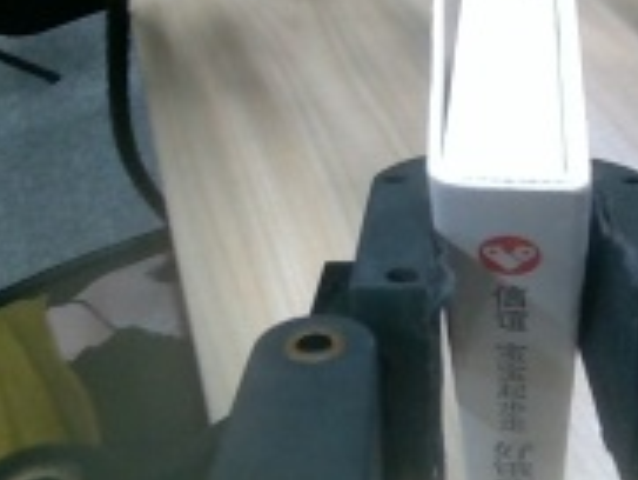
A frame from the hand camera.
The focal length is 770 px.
Which is nearer to the camera, would you say: the surface at (428, 255) or the surface at (283, 220)? Tell me briefly. Answer: The surface at (428, 255), I think.
Depth of the surface at (58, 164) from the viewer? Tell me briefly. Answer: About 170 centimeters.
Compute the norm of the vector from the surface at (58, 164) to the surface at (477, 238). Tell me briefly. Answer: ~172 centimeters
Does the surface at (477, 238) or the surface at (378, 47) sit farther from the camera? Tell me briefly. Answer: The surface at (378, 47) lies farther out.
